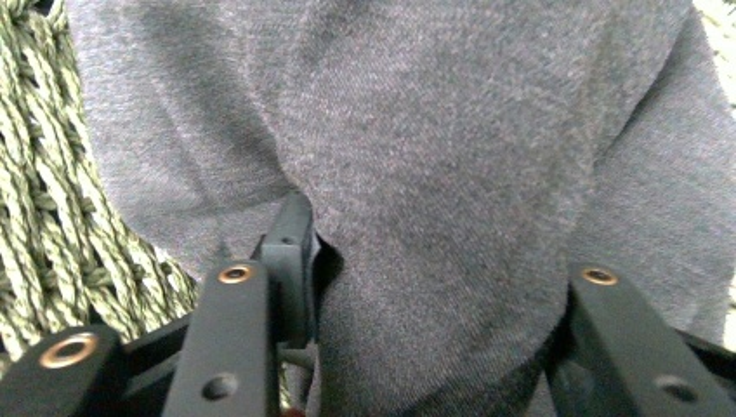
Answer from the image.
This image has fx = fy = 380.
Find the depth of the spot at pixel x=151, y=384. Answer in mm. 63mm.
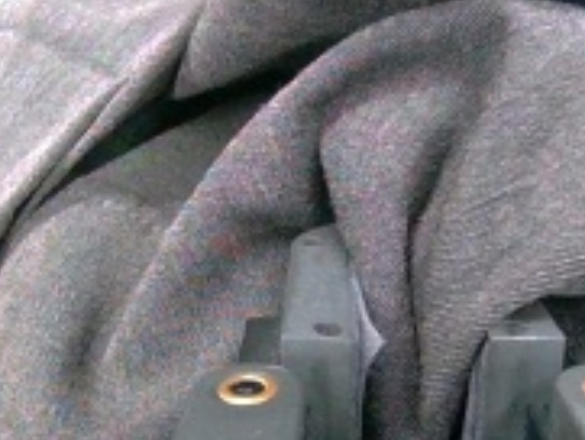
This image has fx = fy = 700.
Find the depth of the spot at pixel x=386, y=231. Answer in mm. 93mm.
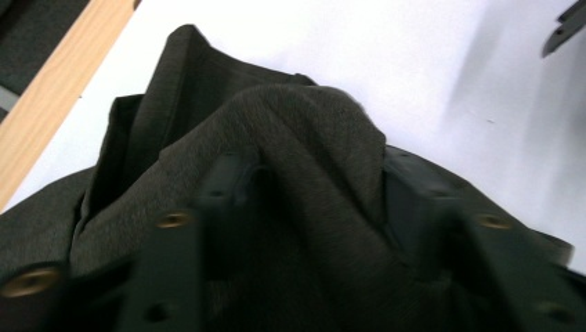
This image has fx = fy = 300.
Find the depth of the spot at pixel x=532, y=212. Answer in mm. 226mm.
